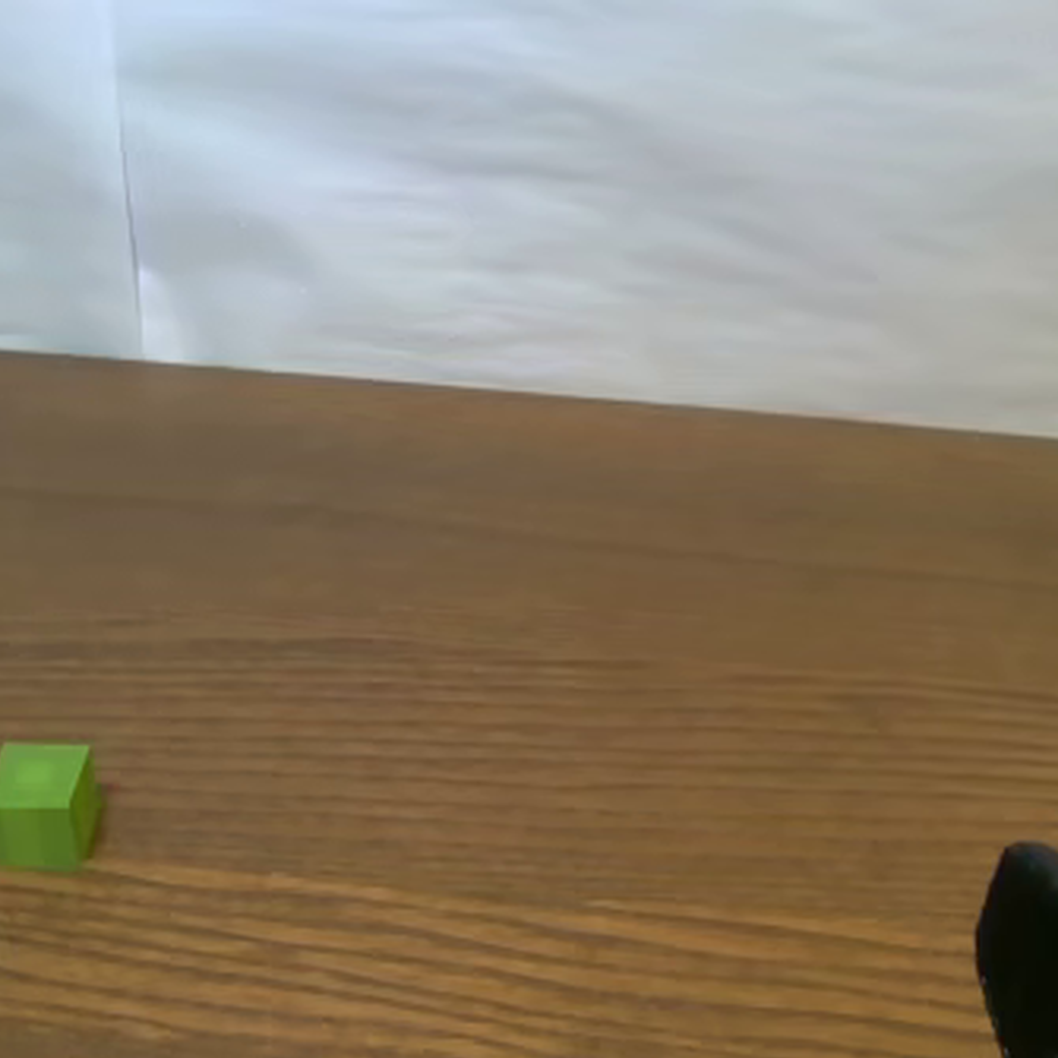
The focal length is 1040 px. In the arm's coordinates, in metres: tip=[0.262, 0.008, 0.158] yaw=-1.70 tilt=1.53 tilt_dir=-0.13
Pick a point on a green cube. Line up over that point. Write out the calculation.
Green cube: at (39, 803)
Spot straight below the gripper: below the picture
Offset right in the picture ≈ -0.120 m
Offset up in the picture ≈ 0.152 m
Picture right, in the arm's axes = (cos(yaw), sin(yaw)) = (cos(-1.70), sin(-1.70)) = (-0.129, -0.992)
Picture up, in the arm's axes = (-sin(yaw), cos(yaw)) = (0.992, -0.129)
Move = offset right × picture right + offset up × picture up = -0.120 × (-0.129, -0.992) + 0.152 × (0.992, -0.129) = (0.166, 0.099) m
Goal = tip + move = (0.262, 0.008) + (0.166, 0.099) = (0.428, 0.107) m
Distance to move = √(0.166² + 0.099²) = 0.193 m
Already lined up (within 0.02 m)? 0.193 ≥ 0.02, so no
